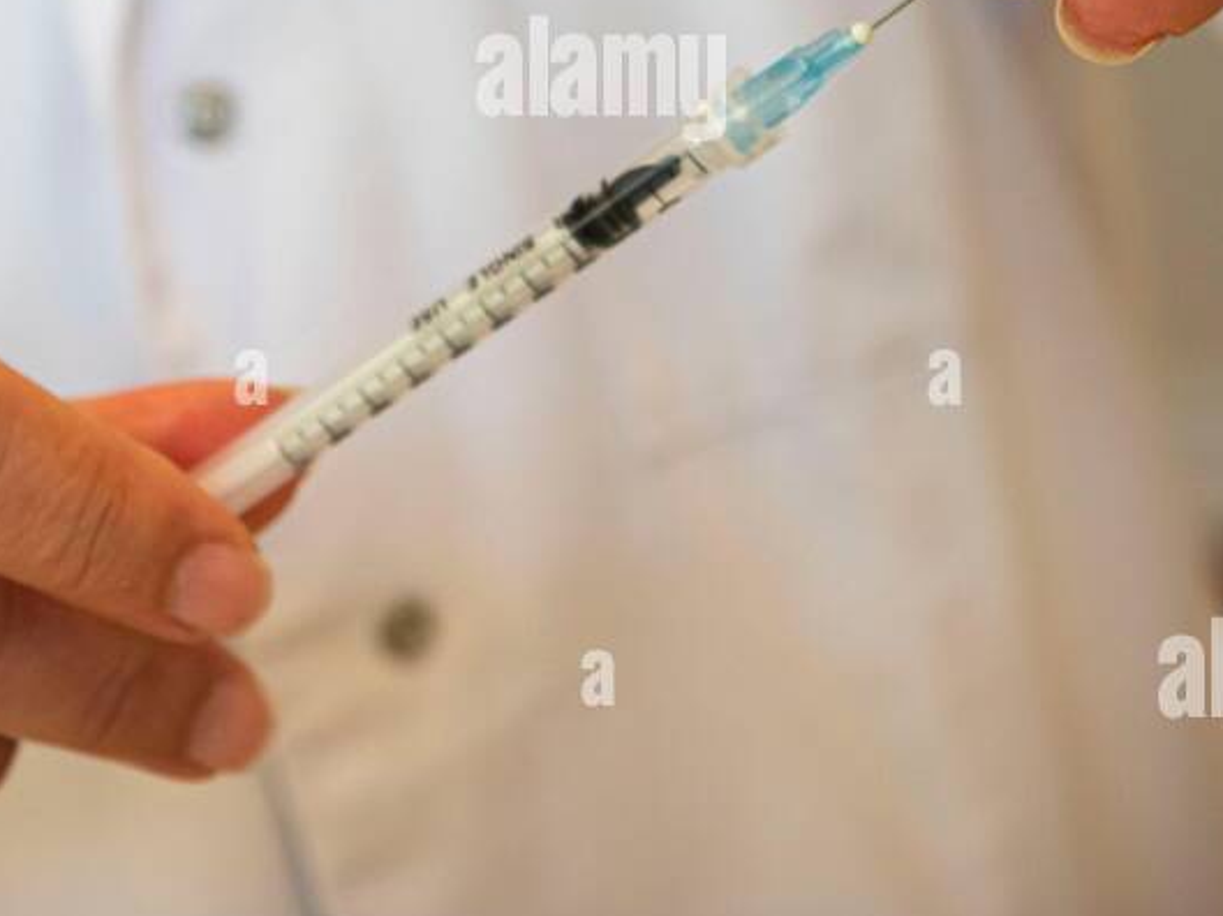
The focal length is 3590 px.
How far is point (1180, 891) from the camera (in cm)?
53.5
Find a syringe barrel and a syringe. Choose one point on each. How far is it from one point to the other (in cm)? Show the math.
Syringe barrel: pixel (391, 368), depth ≈ 40.9 cm
Syringe: pixel (539, 262), depth ≈ 41.5 cm
Gap across the image ≈ 2.0 cm
Depth gap = 41.5 − 40.9 = 0.6 cm
Distance = √(gap across the image² + depth gap²) = √(2.0² + 0.6²) = 2.1 cm
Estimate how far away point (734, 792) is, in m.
0.502
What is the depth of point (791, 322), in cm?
49.5
